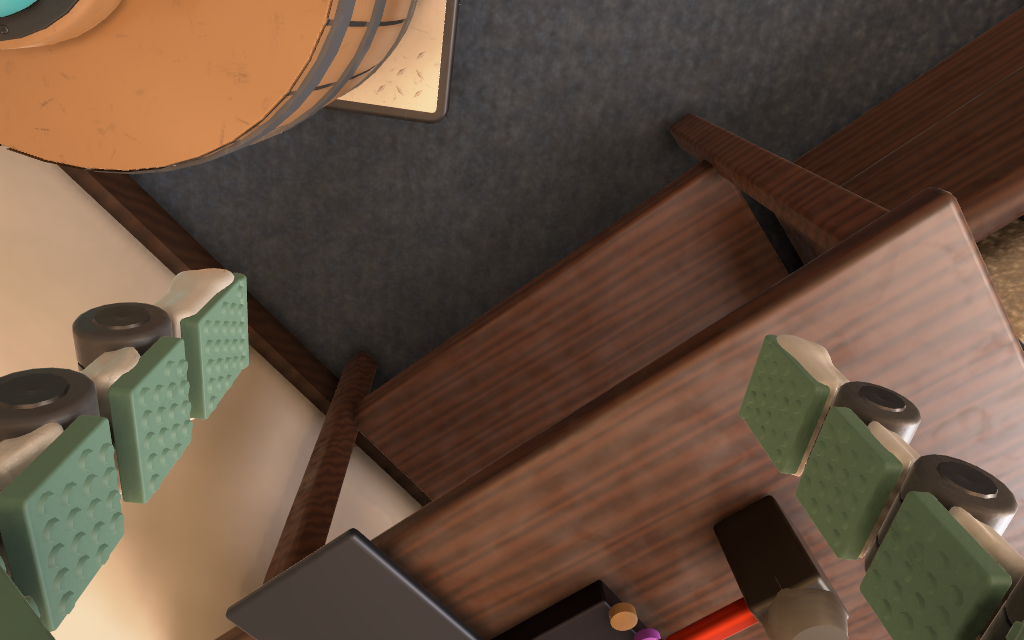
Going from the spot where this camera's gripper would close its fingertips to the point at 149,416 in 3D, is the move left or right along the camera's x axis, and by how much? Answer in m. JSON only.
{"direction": "left", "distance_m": 0.056}

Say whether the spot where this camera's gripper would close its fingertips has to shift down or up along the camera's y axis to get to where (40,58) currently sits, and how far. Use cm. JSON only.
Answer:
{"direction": "up", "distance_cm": 18.4}

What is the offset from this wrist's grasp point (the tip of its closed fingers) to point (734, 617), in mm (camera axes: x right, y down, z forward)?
(209, 272, 457)

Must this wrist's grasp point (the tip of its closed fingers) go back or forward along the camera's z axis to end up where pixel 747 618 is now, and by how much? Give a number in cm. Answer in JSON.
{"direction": "forward", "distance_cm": 45.3}

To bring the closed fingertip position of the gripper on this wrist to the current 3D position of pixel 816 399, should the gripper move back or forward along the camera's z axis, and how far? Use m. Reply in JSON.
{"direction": "back", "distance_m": 0.019}

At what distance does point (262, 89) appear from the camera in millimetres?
454

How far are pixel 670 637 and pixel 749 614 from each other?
81 mm

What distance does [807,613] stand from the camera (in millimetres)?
547

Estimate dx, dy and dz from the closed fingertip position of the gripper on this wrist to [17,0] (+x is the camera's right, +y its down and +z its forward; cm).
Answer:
(-28.0, -18.8, 21.9)

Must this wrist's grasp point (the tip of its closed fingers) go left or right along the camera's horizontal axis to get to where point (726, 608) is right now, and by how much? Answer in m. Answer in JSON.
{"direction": "right", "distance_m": 0.205}

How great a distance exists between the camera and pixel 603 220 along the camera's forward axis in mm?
1275

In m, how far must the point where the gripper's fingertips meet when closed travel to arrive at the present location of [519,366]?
0.998

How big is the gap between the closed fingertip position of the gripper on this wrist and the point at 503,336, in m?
0.969

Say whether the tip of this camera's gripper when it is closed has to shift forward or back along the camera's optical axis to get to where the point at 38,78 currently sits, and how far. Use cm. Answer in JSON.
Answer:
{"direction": "forward", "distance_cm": 29.6}

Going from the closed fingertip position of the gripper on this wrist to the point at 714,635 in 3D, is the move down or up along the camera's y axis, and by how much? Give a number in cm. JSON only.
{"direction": "down", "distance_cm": 29.1}

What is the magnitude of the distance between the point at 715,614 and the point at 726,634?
0.062 ft

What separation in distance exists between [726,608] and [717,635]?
1.01 inches

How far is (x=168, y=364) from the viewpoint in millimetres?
106

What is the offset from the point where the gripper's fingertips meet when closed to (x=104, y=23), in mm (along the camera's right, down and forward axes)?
(-271, -204, 283)

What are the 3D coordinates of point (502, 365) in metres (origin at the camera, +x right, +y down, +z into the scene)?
(-0.017, 0.080, 1.143)
